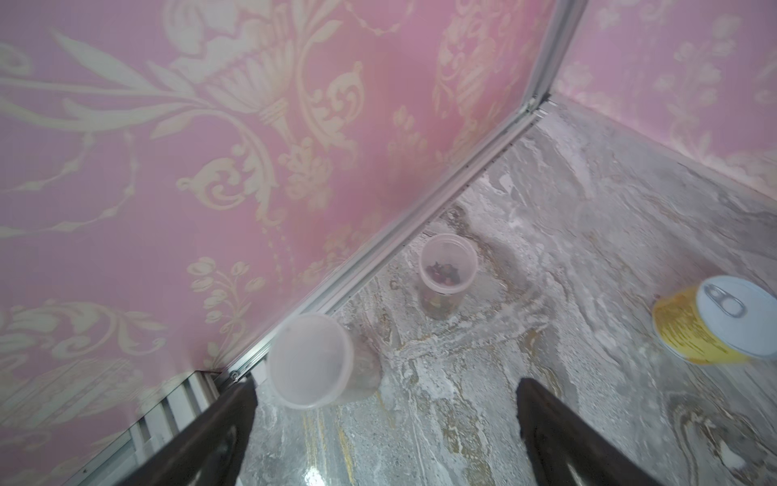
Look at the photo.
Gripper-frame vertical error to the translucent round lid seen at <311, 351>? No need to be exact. down by 5 centimetres
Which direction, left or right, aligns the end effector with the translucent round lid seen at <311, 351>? left
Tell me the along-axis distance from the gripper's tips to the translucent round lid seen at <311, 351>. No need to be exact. roughly 6 centimetres
